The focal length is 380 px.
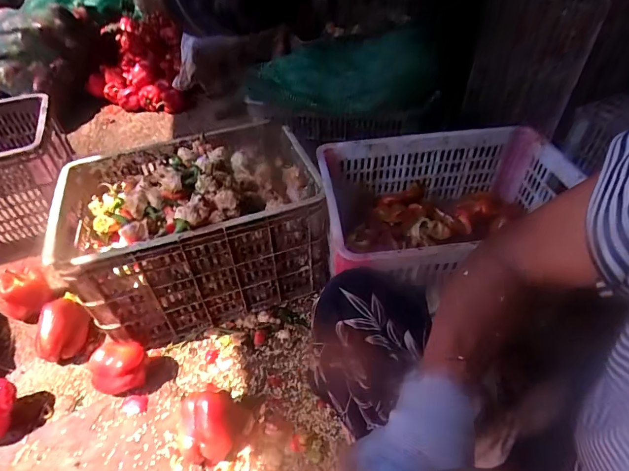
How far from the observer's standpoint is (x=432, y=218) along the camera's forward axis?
0.85m

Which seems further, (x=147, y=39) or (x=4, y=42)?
(x=147, y=39)

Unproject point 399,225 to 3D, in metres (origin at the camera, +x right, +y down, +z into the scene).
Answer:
(0.191, -0.022, 0.850)

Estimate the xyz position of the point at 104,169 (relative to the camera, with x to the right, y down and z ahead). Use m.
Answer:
(-0.491, -0.155, 0.885)

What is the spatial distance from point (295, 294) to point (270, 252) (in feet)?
0.61

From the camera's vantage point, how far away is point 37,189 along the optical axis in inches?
40.04

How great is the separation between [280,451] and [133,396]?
0.32 meters

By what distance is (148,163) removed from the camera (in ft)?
3.02

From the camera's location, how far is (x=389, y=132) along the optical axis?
1.21 metres

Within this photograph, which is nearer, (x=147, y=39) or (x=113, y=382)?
(x=113, y=382)

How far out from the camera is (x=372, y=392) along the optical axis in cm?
43.0

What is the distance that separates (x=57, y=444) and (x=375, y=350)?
25.84 inches

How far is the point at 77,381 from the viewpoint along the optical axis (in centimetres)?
79.5

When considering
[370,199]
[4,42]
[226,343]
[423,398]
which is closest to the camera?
[423,398]

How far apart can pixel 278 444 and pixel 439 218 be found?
1.869 feet

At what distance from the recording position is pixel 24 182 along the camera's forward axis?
0.99 meters

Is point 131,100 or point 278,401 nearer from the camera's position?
point 278,401

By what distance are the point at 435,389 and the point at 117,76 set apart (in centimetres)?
197.6

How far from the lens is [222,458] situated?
0.66 metres

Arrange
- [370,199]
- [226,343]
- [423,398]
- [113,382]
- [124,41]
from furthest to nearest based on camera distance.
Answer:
[124,41] > [370,199] > [226,343] > [113,382] > [423,398]

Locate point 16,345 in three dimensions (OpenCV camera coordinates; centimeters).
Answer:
(-68.3, 25.1, 86.7)

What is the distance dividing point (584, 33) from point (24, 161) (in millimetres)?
1484

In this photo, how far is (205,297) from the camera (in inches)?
31.89
